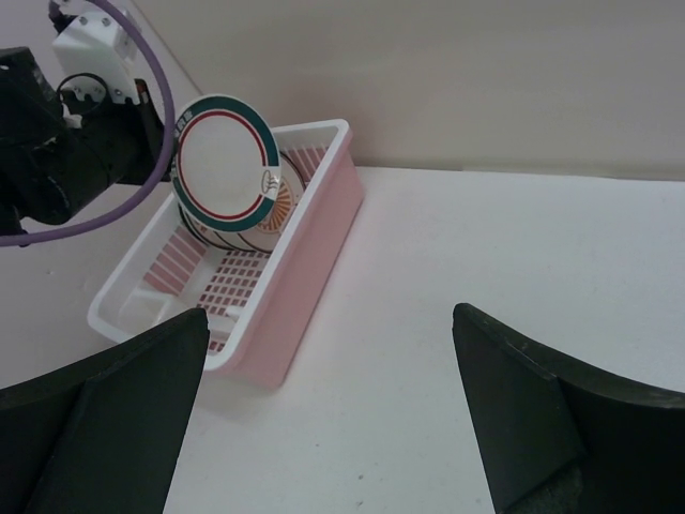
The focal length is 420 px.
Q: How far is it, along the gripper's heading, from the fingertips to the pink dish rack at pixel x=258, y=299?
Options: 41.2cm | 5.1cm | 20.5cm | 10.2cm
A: 20.5cm
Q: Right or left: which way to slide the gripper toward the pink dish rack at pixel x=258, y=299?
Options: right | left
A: left
